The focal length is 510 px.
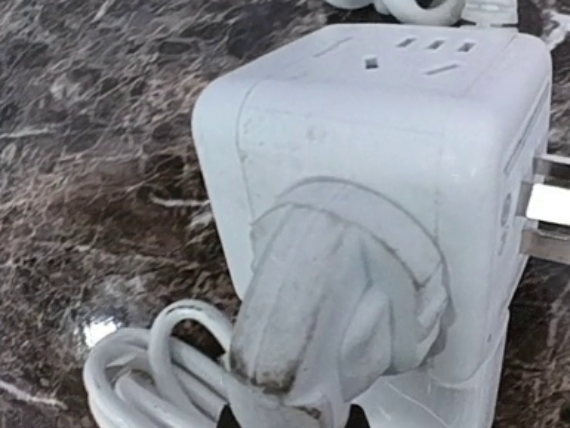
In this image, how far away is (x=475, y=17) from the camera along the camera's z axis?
132 mm

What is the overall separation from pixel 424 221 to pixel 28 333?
167mm

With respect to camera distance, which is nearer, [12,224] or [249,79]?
[249,79]

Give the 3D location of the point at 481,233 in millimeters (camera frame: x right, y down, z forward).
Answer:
(33, 4, 80)

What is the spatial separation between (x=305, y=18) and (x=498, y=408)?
151 mm

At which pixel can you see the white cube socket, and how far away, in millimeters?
(431, 141), 77 millimeters

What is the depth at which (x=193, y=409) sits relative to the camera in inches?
6.25

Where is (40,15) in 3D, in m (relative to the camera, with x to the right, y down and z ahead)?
(-0.112, -0.087, 0.200)

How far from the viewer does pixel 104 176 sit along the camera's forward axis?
0.599 feet

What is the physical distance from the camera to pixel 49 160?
0.189 meters

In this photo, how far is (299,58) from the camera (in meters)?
0.102

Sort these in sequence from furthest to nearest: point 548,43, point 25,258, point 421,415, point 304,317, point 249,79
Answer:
point 25,258 > point 548,43 > point 421,415 > point 249,79 > point 304,317

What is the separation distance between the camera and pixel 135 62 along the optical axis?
18.6cm

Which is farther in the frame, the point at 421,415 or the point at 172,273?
the point at 172,273

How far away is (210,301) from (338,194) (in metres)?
0.099

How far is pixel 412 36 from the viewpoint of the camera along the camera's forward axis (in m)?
0.111

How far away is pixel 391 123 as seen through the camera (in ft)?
0.260

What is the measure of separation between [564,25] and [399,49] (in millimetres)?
100

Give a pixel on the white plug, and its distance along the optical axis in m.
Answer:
(327,304), 0.071 m
